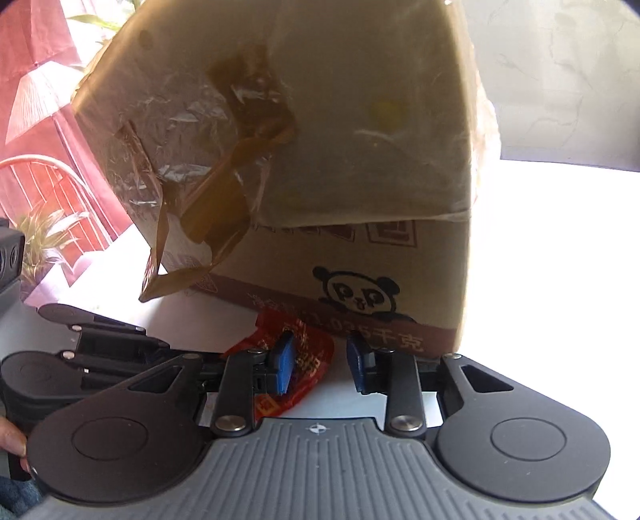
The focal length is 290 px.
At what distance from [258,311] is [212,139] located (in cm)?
14.6

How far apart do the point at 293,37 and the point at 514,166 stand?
334 mm

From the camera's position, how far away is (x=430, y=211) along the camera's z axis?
0.10m

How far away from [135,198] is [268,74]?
183 mm

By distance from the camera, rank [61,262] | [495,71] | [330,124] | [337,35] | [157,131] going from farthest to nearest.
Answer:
[495,71]
[61,262]
[157,131]
[330,124]
[337,35]

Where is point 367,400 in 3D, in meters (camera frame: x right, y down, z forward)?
(0.028, 0.077, 0.156)

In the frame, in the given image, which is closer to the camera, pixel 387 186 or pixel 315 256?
pixel 387 186

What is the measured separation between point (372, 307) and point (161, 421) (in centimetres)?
11.9

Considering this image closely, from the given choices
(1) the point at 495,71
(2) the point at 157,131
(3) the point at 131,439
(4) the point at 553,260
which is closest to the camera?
(3) the point at 131,439

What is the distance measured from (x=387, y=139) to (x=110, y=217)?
0.64 meters

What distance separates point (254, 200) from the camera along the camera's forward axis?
126mm

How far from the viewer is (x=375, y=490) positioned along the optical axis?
3.9cm

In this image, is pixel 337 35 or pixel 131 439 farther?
pixel 337 35

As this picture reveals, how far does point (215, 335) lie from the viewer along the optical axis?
229 millimetres

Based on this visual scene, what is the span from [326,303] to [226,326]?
10.5 centimetres

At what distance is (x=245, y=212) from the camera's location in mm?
134

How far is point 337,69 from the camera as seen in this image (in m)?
0.07

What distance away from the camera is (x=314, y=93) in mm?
83

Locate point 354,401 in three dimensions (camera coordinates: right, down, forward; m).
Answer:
(0.021, 0.078, 0.157)

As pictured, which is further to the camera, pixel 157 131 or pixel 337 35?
pixel 157 131

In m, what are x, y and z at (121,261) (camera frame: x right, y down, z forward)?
(-0.319, -0.005, 0.414)

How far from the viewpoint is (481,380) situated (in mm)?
73

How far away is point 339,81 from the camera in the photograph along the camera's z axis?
0.251 feet
